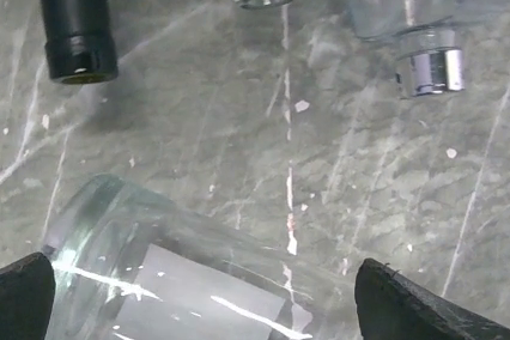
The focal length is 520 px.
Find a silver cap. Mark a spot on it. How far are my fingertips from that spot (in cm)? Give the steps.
Where the fingertips would meet: at (202, 262), depth ≈ 14.9 cm
Silver cap: at (431, 70), depth ≈ 26.3 cm
Ahead = object depth - fingertip depth = 26.3 - 14.9 = 11.4 cm
Right of the fingertips ≈ 11.2 cm
Down from the fingertips ≈ -8.5 cm
Straight-line distance = √(ahead² + right² + down²) = √(11.4² + 11.2² + (-8.5)²) = 18.1 cm
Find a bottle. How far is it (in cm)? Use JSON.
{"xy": [410, 16], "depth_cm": 25.9}
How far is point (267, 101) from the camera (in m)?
0.302
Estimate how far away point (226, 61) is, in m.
0.293
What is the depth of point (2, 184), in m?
0.264
